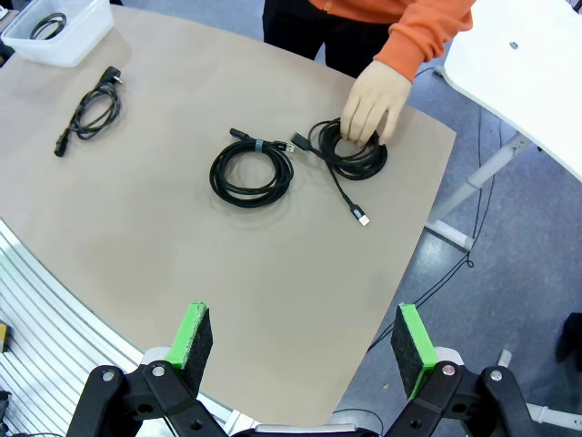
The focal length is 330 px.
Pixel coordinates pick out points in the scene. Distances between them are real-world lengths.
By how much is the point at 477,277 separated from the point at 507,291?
0.651 feet

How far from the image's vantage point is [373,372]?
4.163 feet

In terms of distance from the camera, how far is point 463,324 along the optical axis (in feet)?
4.299

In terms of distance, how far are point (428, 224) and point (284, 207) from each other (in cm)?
110.6

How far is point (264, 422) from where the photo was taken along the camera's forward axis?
0.411 m

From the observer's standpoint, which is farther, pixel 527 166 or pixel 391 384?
pixel 527 166

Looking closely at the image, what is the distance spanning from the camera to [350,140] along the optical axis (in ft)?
1.717

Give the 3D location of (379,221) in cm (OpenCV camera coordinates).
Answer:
(13.8, -0.6, 50.5)

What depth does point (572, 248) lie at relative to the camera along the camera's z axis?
142.0 cm

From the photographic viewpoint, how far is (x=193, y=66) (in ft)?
1.946

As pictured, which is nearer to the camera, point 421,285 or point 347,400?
point 347,400

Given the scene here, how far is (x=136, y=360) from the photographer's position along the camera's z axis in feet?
1.832

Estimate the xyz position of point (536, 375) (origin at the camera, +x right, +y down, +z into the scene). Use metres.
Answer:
(1.251, 0.763, 1.220)

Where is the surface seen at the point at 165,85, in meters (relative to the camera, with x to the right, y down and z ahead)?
(-0.248, -0.278, 0.579)

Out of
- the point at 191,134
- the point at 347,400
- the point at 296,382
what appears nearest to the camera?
the point at 296,382

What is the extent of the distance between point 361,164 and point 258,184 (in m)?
0.167

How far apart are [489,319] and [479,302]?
0.326ft

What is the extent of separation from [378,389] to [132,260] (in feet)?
3.856

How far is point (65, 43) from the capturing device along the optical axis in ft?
1.717

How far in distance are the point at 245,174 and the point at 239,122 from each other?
4.06 inches

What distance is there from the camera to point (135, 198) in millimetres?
507

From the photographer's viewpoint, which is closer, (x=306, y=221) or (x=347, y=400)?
(x=306, y=221)

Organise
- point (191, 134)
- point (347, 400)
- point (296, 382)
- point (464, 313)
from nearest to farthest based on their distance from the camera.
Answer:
point (296, 382), point (191, 134), point (347, 400), point (464, 313)
